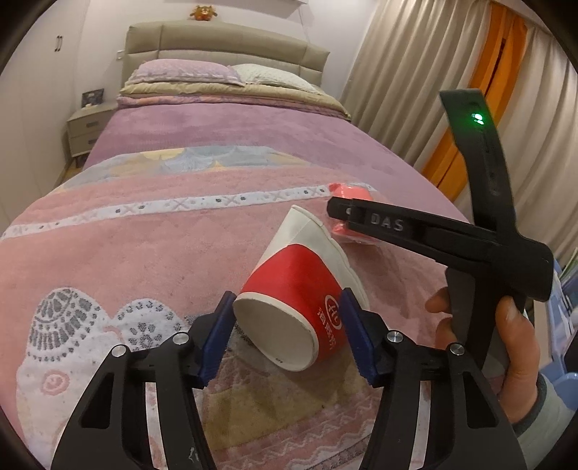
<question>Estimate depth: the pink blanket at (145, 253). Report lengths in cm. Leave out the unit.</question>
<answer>13.3</answer>
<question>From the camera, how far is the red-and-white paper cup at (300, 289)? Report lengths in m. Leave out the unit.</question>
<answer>0.102</answer>
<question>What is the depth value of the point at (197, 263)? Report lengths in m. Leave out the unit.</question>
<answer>0.143</answer>
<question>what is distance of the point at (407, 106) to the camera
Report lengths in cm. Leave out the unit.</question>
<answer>157.1</answer>
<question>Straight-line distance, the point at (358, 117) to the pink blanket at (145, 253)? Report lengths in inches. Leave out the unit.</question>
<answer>99.8</answer>
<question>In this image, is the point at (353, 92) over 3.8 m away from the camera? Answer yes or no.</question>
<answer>No.</answer>
